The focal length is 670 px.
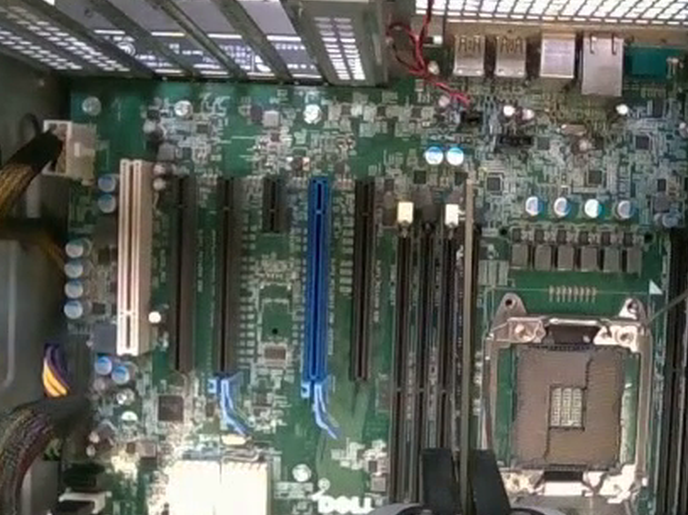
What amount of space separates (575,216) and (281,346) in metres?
0.15

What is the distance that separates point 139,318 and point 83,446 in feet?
0.22

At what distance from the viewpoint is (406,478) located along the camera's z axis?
303 millimetres

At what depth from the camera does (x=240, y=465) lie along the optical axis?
30.9cm

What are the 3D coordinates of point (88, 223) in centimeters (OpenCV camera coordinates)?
(-11.5, -1.5, 31.5)

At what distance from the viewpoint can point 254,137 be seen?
308 mm

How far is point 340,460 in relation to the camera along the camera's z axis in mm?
308

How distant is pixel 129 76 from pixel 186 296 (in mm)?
102

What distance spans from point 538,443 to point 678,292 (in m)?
0.09

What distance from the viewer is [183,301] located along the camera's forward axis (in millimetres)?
304

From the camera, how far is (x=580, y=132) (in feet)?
0.95

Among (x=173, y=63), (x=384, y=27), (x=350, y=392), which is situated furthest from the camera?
(x=350, y=392)

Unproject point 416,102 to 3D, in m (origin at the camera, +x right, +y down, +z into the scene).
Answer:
(0.033, -0.070, 0.300)

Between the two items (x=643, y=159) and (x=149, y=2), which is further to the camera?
(x=643, y=159)

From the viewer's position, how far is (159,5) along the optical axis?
0.21 metres

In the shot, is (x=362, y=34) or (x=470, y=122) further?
(x=470, y=122)

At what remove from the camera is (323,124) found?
304mm
